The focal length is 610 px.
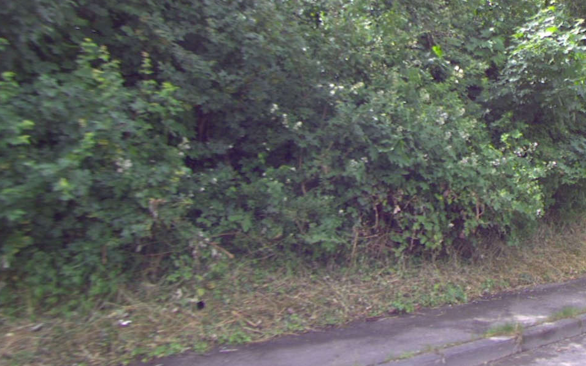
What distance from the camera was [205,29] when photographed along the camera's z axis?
19.7 feet

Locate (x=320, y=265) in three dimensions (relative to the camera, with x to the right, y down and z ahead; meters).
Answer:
(0.31, 0.85, 6.61)

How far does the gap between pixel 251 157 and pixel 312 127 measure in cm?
74

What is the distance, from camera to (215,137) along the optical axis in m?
6.43

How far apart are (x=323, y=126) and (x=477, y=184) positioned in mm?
2210

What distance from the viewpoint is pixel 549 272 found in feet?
26.1

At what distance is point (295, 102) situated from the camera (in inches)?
248

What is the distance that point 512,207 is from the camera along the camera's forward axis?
7131 millimetres

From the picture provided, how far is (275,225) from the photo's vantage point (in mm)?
6201

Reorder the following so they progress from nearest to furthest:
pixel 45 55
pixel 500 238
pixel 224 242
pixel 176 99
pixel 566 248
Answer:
pixel 176 99 → pixel 45 55 → pixel 224 242 → pixel 500 238 → pixel 566 248

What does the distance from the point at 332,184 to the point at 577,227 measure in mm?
5211

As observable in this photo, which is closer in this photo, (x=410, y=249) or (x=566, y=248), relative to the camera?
(x=410, y=249)

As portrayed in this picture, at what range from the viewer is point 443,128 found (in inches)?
302

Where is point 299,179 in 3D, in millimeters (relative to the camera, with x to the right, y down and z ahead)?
(79, -40, 6448)

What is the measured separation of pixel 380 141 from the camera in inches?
265

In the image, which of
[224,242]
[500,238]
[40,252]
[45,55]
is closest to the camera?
[40,252]

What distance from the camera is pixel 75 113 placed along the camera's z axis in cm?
464

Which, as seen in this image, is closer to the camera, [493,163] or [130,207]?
[130,207]

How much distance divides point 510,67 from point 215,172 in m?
5.08

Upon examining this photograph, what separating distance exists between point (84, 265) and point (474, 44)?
6596 millimetres

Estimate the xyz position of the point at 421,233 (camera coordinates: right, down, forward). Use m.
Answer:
(1.53, 0.57, 7.06)

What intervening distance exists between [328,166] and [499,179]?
250 cm

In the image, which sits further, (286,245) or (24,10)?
(286,245)
